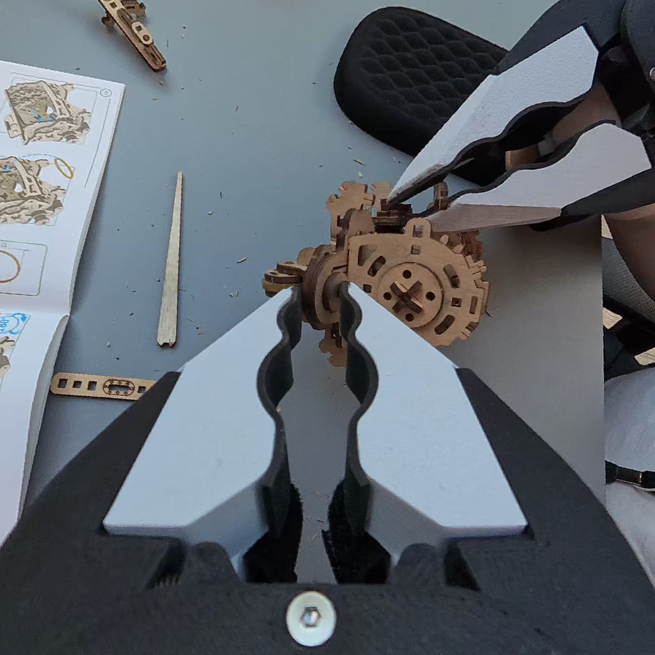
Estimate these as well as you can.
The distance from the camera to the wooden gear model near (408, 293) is 15 cm.
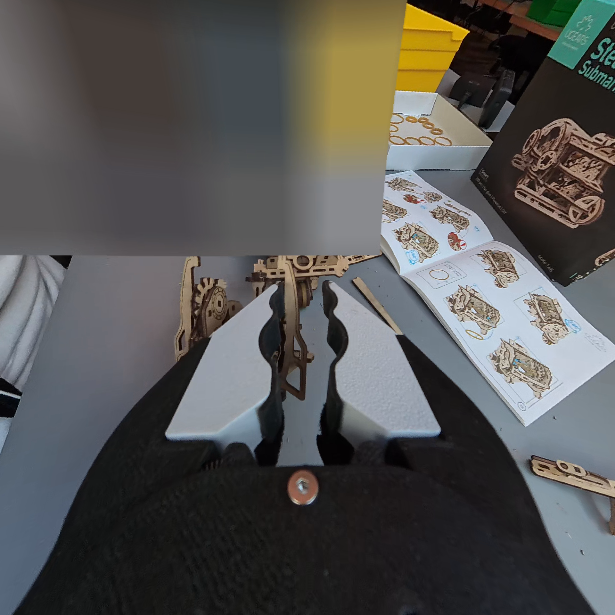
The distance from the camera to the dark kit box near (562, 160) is 25 cm.
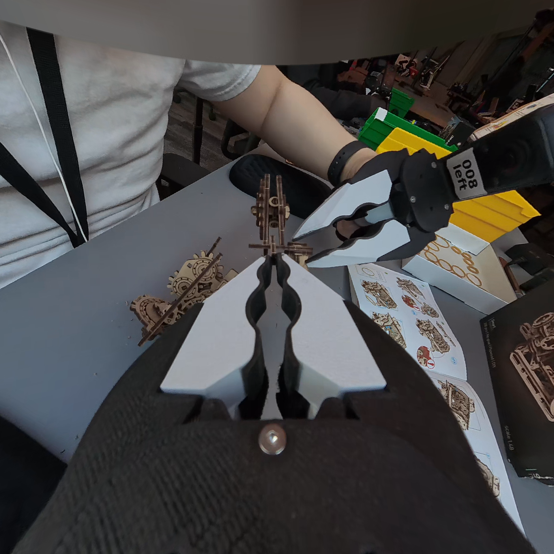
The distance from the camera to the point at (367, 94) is 99 cm.
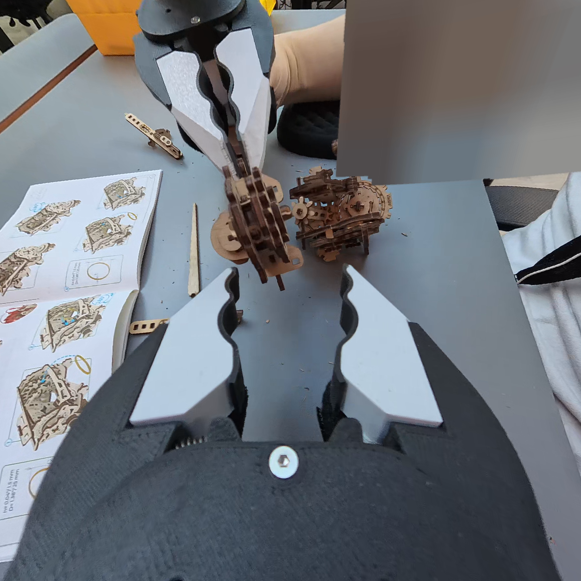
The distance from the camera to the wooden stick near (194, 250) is 21 cm.
